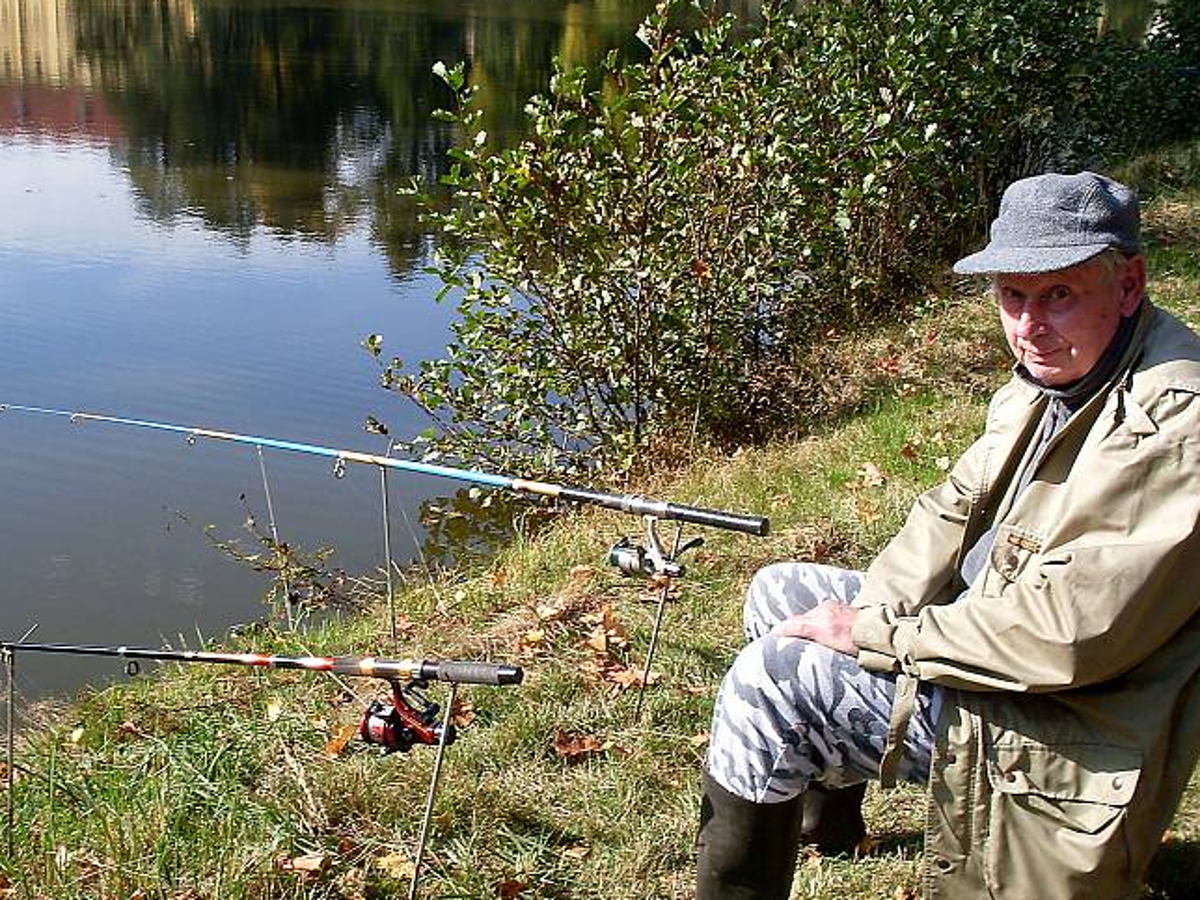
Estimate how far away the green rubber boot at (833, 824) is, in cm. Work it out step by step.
Opposite edges: (833, 788), (833, 857)
Physical span ≈ 15.1 cm
Span in pixels = 857 − 788 = 69 px
Focal length ≈ 1460 px
Distance = focal length × physical span / span in pixels = 1460 × 15.1 / 69 = 319.5 cm
